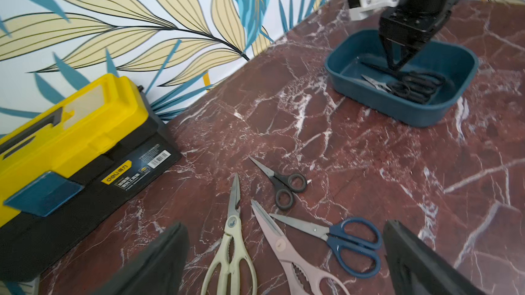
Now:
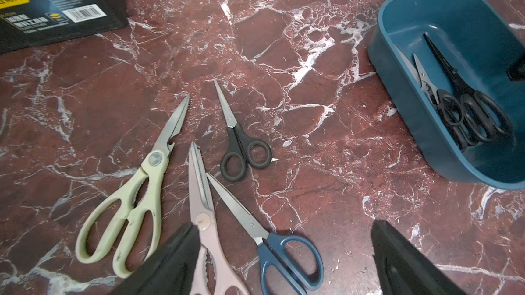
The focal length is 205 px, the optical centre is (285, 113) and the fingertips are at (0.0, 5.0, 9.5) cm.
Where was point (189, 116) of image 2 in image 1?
[242, 186]
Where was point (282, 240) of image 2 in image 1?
[341, 227]
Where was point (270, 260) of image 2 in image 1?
[340, 244]
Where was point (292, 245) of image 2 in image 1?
[349, 229]
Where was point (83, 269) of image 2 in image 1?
out of view
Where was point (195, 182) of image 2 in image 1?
[264, 223]
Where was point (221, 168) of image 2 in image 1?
[277, 205]
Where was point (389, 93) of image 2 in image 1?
[360, 102]
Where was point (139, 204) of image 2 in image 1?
[233, 257]
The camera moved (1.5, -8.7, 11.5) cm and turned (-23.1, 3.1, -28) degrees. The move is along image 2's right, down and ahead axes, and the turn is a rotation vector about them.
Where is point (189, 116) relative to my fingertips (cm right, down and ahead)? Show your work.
In image 1: (242, 186)
Lens distortion: small, but non-square pixels can throw off triangulation
Estimated depth ~ 27.7 cm
Right of the camera = (x - centre x) * depth / focal length = (189 - 285) * 27.7 / 205 = -13.0 cm
Down from the camera = (y - centre y) * depth / focal length = (116 - 113) * 27.7 / 205 = 0.4 cm
Offset = (right, down, depth) - fingertips = (-13.0, 0.4, 27.7) - (0.0, 5.0, 9.5) = (-13.0, -4.6, 18.2) cm
Between the fingers? no
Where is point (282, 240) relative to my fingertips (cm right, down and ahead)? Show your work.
In image 1: (341, 227)
Lens distortion: small
Corrected for the turn = (341, 227) rotated by (23.1, -3.1, 28) degrees = (290, 145)
Disparity in y = 145 - 240 = -95 px
Pixels from centre = 145 - 113 = 32 px
Depth = (focal length * move down - pixels from centre * move ahead) / disparity = (205 * (-8.7) - 32 * 11.5) / (-95) = (-1783.5 - 368) / (-95) = -2151.5 / (-95) = 22.6 cm
Right of the camera ~ -0.3 cm
Down from the camera ~ 13.2 cm
Offset = (right, down, depth) - fingertips = (-0.3, 13.2, 22.6) - (0.0, 5.0, 9.5) = (-0.3, 8.2, 13.1) cm
Between the fingers? no
